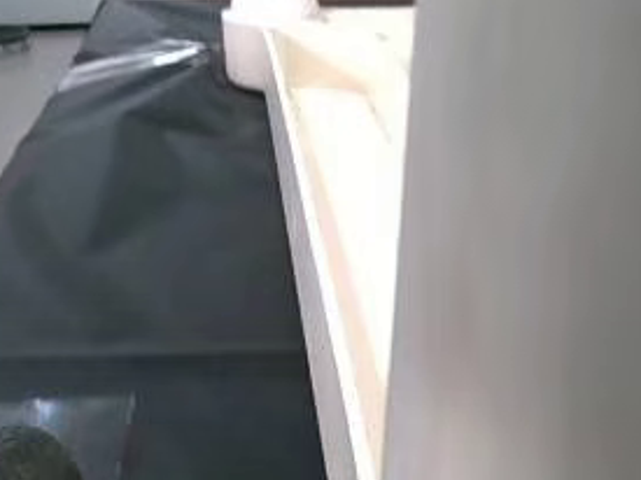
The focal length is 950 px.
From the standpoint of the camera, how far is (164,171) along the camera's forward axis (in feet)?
1.21

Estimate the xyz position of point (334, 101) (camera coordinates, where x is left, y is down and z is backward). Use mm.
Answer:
(-6, -58, -418)

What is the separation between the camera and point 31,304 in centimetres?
27.8

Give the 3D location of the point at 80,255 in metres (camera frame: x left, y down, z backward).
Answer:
(0.077, 0.005, -0.305)

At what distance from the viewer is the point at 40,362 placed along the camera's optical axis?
251mm

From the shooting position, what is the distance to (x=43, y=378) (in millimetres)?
244

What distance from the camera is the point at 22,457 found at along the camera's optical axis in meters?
0.09

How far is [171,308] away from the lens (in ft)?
0.91

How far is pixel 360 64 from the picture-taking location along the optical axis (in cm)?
42.7

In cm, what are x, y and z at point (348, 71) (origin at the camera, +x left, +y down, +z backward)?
(-1.2, -7.3, -42.8)

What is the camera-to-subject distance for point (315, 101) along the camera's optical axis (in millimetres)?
418

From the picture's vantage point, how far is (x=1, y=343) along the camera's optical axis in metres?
0.26
